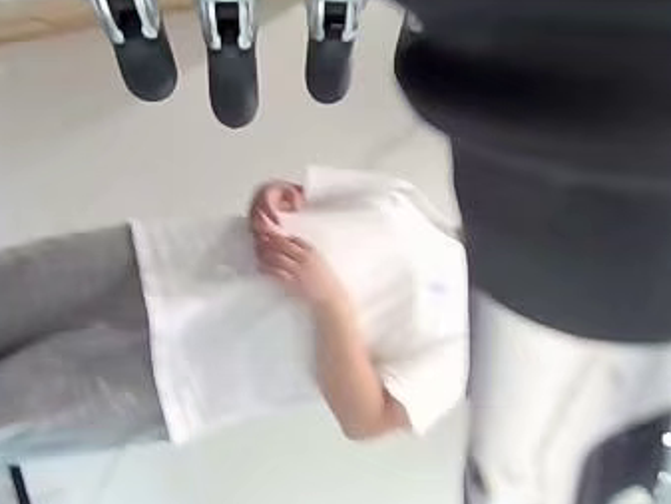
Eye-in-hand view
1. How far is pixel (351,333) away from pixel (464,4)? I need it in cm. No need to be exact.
Roughly 86 cm.
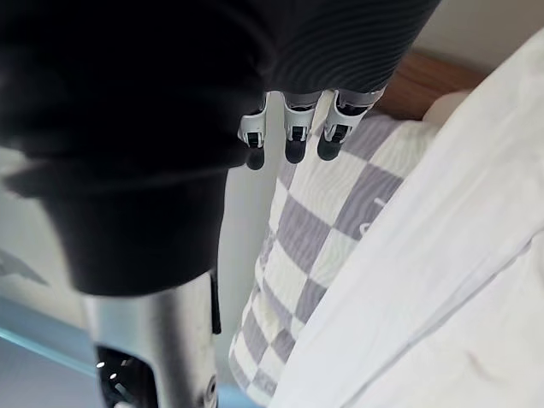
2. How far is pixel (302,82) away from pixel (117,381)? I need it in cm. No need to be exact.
Roughly 10 cm.
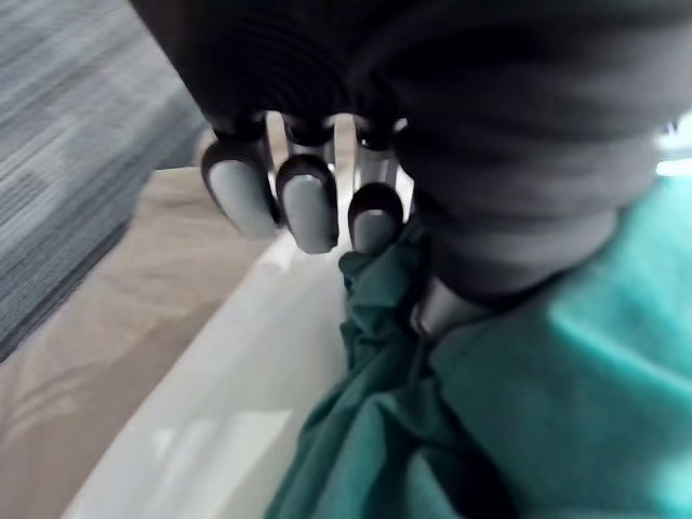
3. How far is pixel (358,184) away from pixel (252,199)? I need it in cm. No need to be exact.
Roughly 4 cm.
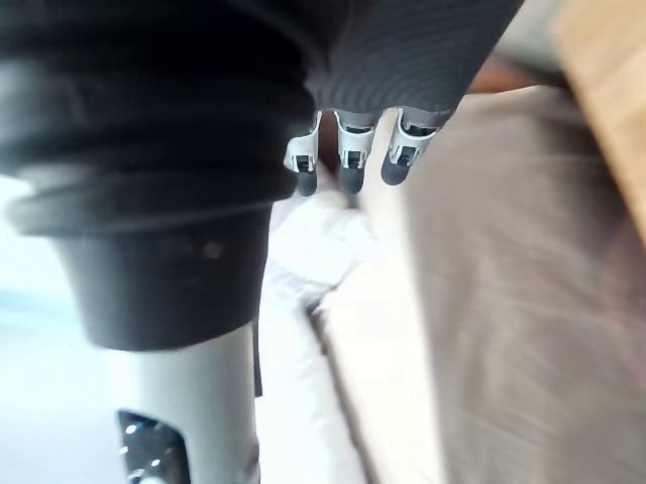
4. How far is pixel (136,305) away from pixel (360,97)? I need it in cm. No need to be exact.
Roughly 7 cm.
